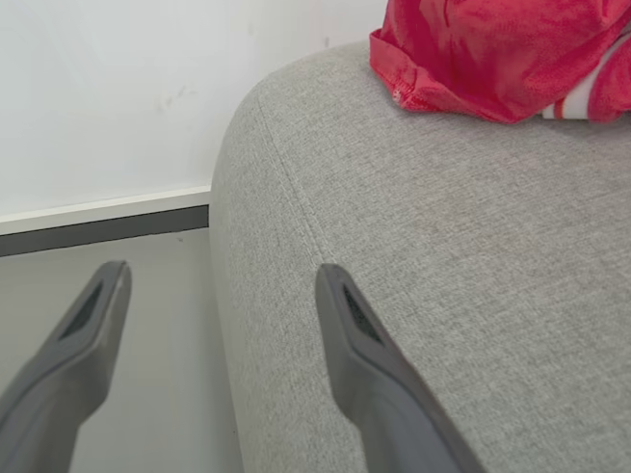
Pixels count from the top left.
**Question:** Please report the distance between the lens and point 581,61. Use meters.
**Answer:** 0.195 m.

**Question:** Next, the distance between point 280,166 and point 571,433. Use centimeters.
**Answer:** 17.2 cm.

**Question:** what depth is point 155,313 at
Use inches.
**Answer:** 22.6 in.

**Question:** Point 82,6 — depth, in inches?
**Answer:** 18.3 in.

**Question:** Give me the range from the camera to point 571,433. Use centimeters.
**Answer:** 13.1 cm.

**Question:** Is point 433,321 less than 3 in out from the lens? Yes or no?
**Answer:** No.

